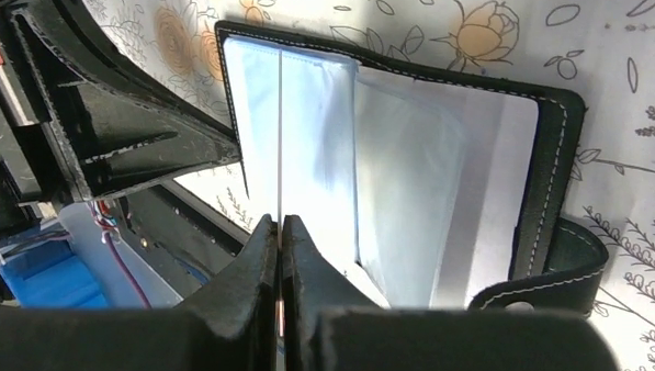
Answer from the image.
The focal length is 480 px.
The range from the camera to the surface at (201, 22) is 23.3 cm.
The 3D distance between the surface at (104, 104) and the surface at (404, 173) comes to 14.6 cm.
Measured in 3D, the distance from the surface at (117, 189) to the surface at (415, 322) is 23.1 cm.
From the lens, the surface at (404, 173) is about 17.7 cm away.
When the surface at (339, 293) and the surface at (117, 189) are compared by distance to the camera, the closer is the surface at (339, 293).
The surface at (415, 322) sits 3.4 cm from the camera.
